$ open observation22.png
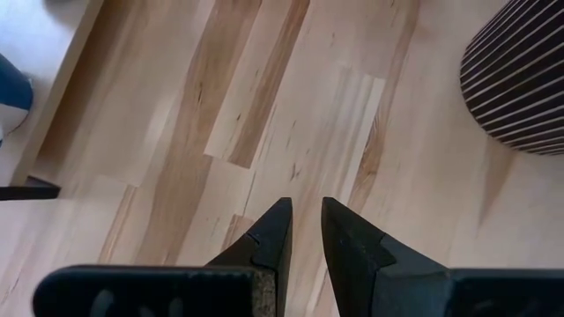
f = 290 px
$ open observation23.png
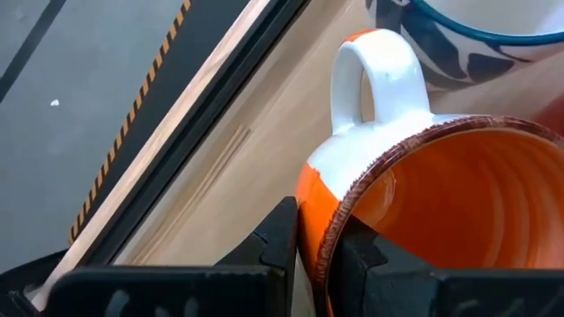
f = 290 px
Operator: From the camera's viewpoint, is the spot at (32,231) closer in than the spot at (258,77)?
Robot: no
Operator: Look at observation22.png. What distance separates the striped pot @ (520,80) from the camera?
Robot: 18.2 cm
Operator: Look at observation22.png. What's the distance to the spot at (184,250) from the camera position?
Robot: 24.2 cm
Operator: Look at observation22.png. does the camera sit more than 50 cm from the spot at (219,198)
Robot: no
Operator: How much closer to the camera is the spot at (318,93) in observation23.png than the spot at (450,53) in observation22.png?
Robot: 5.8 cm
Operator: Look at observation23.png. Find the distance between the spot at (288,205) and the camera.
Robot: 9.6 cm
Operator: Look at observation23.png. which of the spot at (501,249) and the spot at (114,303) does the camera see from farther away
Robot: the spot at (501,249)
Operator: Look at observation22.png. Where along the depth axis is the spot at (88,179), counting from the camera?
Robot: 25.6 cm
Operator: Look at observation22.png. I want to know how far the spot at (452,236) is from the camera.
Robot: 22.9 cm
